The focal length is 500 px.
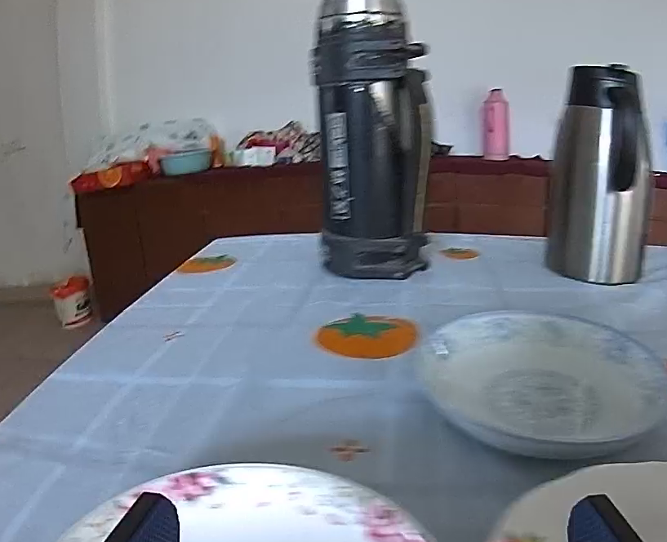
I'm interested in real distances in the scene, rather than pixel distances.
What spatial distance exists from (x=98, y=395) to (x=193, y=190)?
2138 mm

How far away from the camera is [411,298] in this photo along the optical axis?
507 millimetres

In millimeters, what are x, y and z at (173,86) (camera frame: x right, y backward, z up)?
(-925, -2677, 1094)

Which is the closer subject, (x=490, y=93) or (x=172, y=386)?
(x=172, y=386)

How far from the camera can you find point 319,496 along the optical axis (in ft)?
0.695

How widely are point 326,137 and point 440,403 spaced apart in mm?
366

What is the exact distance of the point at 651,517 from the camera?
0.600 ft

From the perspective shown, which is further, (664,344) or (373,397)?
(664,344)

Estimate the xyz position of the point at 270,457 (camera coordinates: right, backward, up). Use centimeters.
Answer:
(-3.8, -27.6, -10.7)

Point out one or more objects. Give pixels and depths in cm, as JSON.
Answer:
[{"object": "wooden sideboard", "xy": [220, 219], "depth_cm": 240.2}, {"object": "dark thermos", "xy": [371, 138], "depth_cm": 52.9}, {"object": "steel jug", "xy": [599, 179], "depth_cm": 50.5}, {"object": "blue-patterned dish", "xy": [542, 391], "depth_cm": 31.3}]

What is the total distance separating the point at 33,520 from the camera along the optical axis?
8.82 inches

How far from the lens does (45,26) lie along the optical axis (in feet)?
8.642

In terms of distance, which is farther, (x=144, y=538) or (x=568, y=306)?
(x=568, y=306)

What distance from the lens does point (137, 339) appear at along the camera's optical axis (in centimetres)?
45.4

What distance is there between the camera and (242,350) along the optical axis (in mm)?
413

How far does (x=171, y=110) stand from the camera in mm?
2721

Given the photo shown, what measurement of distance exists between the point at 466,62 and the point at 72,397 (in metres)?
2.465

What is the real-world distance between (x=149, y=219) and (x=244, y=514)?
245.3cm
